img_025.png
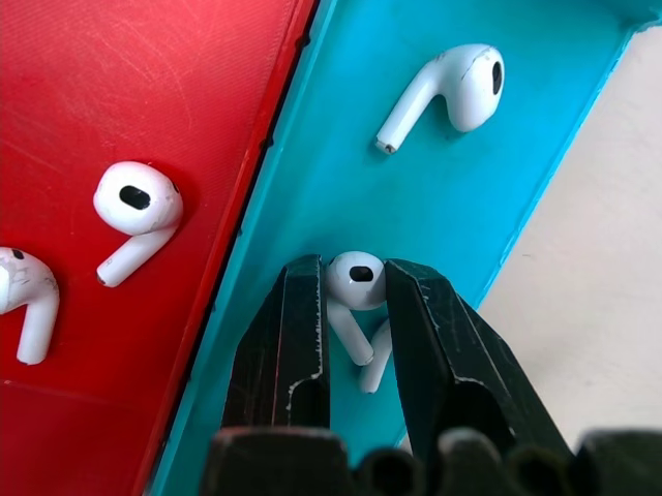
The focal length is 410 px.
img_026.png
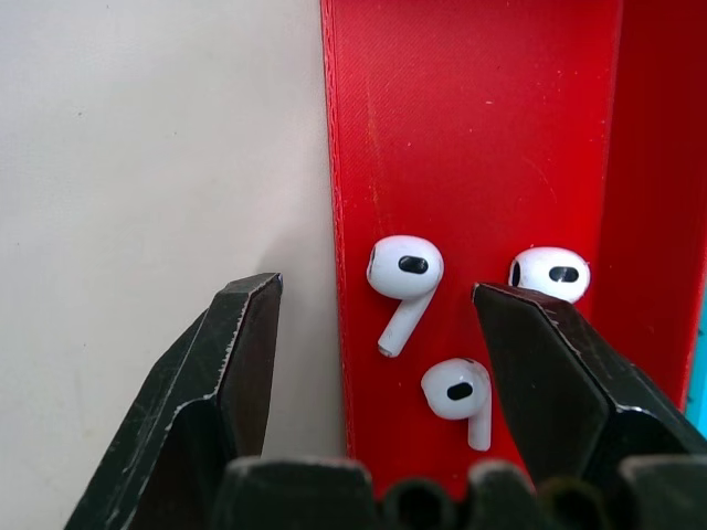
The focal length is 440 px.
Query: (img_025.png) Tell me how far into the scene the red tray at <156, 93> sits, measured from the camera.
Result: 9.3 cm
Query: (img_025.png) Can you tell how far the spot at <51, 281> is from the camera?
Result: 9.9 cm
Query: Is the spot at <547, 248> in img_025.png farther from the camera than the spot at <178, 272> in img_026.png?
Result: yep
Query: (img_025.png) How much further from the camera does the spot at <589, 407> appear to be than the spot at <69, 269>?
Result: 5.6 cm
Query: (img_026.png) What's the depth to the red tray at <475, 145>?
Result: 10.9 cm
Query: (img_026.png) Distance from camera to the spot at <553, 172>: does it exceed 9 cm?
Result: yep
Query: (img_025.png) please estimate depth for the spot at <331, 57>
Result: 9.5 cm
